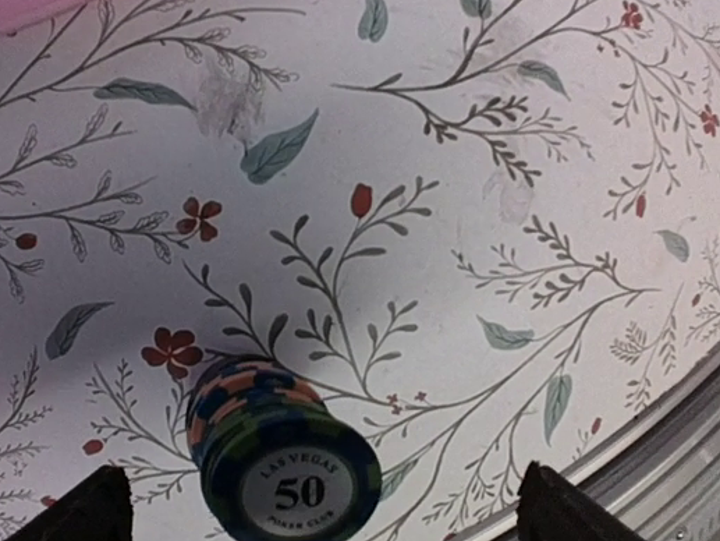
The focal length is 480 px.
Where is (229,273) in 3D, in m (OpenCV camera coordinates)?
(-0.043, 0.001, 0.151)

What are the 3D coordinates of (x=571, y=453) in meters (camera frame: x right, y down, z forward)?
(0.101, 0.087, 0.200)

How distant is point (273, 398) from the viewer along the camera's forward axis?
113 mm

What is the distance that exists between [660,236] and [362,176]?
14.9 centimetres

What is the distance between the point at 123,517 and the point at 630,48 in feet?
0.84

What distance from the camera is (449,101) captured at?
16.2 cm

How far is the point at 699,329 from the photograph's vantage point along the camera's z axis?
0.21 metres

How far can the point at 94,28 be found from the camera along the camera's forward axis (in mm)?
128

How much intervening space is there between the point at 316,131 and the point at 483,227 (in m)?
0.07

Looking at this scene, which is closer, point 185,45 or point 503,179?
point 185,45

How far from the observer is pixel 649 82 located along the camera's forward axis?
0.18m

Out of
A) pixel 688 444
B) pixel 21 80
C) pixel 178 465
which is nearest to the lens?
pixel 21 80

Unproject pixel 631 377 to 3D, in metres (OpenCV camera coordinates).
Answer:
(0.133, 0.052, 0.203)

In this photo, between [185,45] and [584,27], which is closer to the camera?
[185,45]

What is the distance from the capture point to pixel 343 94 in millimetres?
152

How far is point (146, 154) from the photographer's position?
0.14m

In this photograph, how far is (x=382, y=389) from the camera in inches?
6.70

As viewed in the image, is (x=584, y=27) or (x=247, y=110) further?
(x=584, y=27)

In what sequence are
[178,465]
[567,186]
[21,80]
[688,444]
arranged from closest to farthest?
[21,80]
[178,465]
[567,186]
[688,444]

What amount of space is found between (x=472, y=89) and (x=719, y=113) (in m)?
0.16

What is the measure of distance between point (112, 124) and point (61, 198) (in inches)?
1.17

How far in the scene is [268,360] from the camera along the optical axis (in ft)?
0.52

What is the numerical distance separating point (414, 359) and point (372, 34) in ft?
0.38
